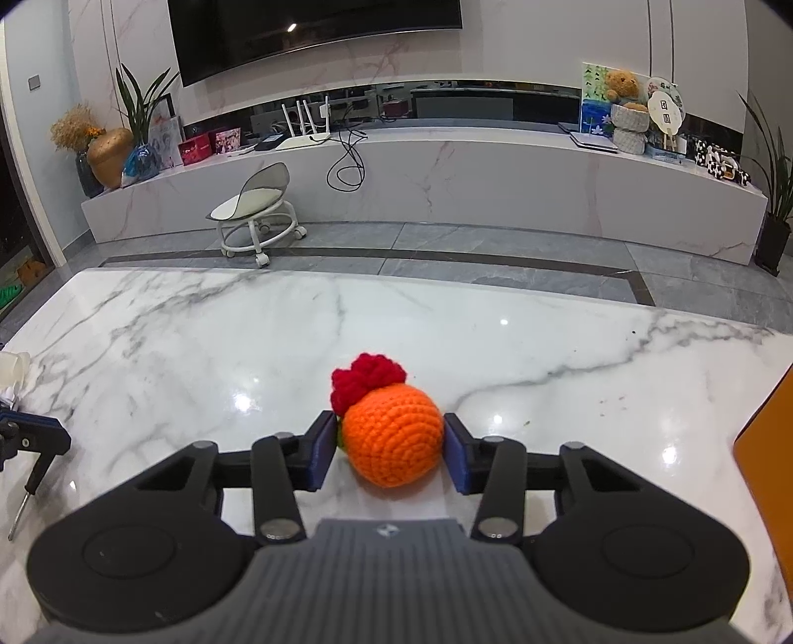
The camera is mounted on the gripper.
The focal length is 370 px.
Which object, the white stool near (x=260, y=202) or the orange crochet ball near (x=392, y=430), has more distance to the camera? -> The white stool, by depth.
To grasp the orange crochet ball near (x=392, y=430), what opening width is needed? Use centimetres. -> Something like 3.4 cm.
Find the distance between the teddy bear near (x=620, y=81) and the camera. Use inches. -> Depth: 33.9 in.
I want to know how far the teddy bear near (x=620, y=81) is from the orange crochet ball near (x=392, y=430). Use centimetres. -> The distance is about 140.3 cm.
